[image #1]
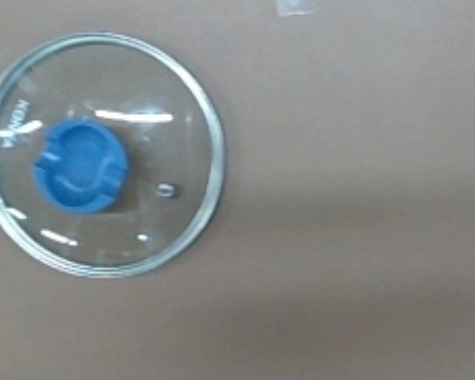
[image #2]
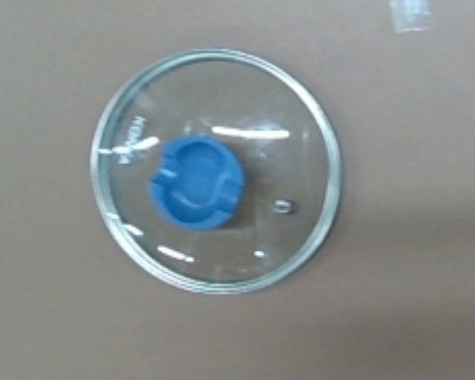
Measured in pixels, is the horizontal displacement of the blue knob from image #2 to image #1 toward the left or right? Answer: Left
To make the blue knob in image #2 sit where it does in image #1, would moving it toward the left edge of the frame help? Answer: Yes
